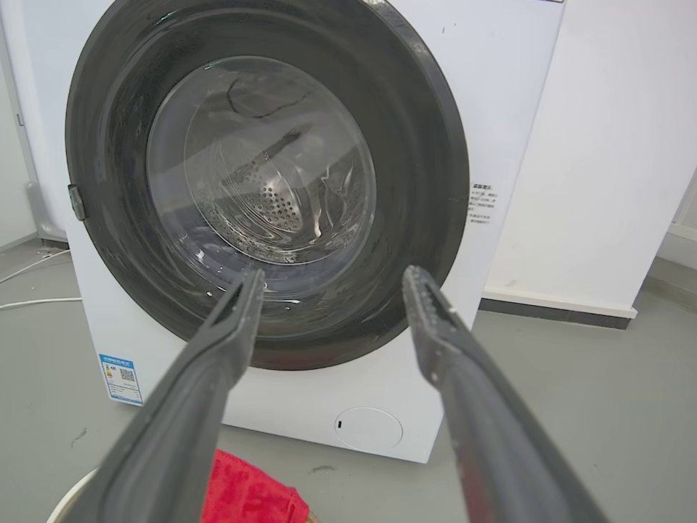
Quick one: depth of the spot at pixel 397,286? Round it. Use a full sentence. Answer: The spot at pixel 397,286 lies at roughly 44 cm from the camera.
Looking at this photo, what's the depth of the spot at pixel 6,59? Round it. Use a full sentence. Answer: Relative to the camera, the spot at pixel 6,59 sits at a depth of 98 cm.
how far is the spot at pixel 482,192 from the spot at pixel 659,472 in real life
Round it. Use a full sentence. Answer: The vector from the spot at pixel 659,472 to the spot at pixel 482,192 has a length of 73 cm.
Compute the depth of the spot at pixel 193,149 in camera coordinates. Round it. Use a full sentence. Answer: By my estimate, the spot at pixel 193,149 is 46 cm from the camera.
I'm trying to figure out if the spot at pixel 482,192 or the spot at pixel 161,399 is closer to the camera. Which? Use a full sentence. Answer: Looking at the spot at pixel 482,192 and the spot at pixel 161,399, what sits nearer the lens is the spot at pixel 161,399.
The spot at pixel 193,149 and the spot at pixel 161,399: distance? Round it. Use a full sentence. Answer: Measured point to point, the spot at pixel 193,149 and the spot at pixel 161,399 are 46 cm apart.
